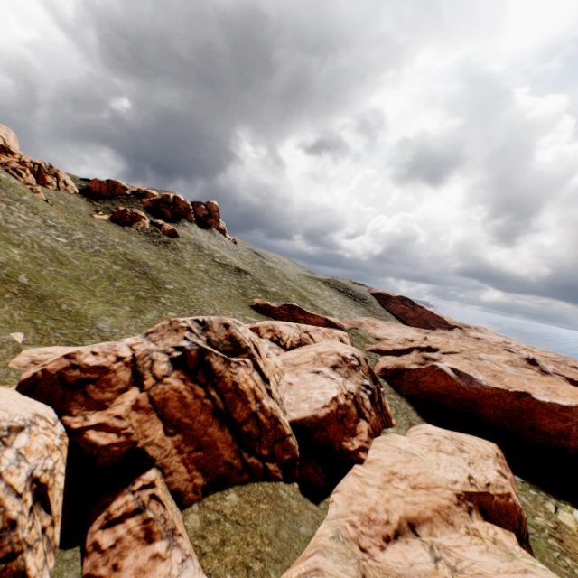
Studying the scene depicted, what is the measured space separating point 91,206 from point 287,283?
42499mm

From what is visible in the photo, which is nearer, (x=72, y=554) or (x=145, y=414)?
(x=72, y=554)

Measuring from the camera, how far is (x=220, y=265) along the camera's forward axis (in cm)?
5728

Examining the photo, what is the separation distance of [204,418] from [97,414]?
5708mm

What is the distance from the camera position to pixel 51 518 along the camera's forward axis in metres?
11.7

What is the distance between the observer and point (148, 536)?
41.0 feet

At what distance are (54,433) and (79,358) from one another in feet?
13.4

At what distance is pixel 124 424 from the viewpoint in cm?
1513

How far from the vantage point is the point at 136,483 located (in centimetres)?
1415

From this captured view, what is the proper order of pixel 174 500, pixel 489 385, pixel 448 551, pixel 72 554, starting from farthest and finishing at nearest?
pixel 489 385, pixel 448 551, pixel 174 500, pixel 72 554

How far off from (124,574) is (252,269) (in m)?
55.8

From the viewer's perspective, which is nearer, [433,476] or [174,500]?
[174,500]

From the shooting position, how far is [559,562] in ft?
71.9

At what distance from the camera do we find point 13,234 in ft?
105

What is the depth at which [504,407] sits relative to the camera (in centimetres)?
3809

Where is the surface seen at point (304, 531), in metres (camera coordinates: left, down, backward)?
(-0.90, 13.88, -16.55)

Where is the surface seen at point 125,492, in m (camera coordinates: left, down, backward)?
(7.79, 9.73, -13.80)

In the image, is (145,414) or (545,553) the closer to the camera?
(145,414)

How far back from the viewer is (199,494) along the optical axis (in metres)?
16.0

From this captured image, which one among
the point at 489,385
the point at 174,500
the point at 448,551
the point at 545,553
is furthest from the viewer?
the point at 489,385

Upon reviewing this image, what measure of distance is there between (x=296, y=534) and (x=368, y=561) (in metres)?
4.28

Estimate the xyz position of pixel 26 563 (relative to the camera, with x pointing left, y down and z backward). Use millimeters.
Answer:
(8681, 9069, -9562)

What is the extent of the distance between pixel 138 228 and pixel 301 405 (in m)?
47.8
